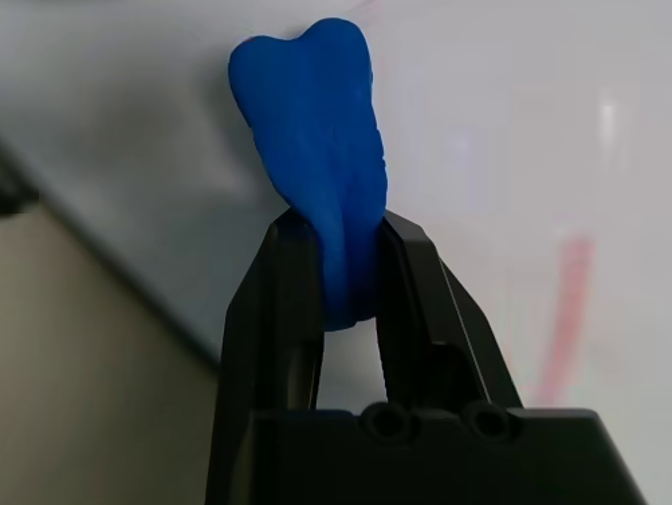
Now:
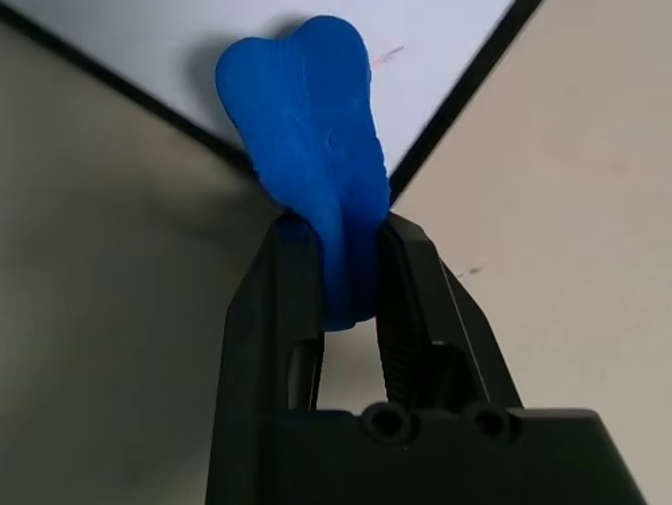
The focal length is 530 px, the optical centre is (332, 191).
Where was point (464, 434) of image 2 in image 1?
on the gripper
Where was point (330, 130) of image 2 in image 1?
moved
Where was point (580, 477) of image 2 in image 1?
on the gripper
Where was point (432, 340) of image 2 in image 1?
on the gripper
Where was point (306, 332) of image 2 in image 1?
on the gripper
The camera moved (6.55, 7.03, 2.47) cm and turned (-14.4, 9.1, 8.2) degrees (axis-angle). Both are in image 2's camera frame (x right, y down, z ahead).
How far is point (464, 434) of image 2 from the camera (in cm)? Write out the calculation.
Match in image 1: it moves with the camera, so can't triangulate
Estimated depth: about 6.4 cm
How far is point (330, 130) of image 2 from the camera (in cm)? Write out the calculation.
Match in image 1: it moved, so can't triangulate
Estimated depth: about 11.5 cm
